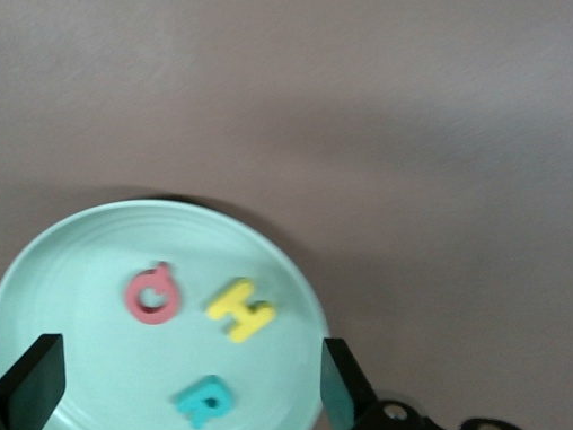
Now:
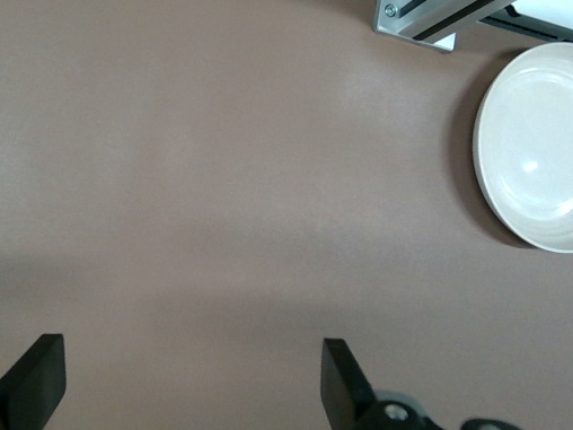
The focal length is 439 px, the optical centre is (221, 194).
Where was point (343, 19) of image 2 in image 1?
out of view
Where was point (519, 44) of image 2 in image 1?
out of view
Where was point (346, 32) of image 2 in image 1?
out of view
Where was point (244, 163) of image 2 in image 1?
out of view
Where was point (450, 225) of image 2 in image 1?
out of view
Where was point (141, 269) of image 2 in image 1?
[542, 164]
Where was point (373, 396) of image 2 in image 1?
on the gripper
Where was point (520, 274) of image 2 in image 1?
out of view
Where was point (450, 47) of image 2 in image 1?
out of view
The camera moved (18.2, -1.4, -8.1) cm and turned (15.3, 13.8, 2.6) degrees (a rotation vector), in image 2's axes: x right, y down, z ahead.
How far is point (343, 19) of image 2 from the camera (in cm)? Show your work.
Same point in image 1: out of view, so can't triangulate
Depth by eye: about 39.2 cm
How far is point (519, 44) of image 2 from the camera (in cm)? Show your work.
Same point in image 1: out of view, so can't triangulate
Depth by eye: about 42.9 cm
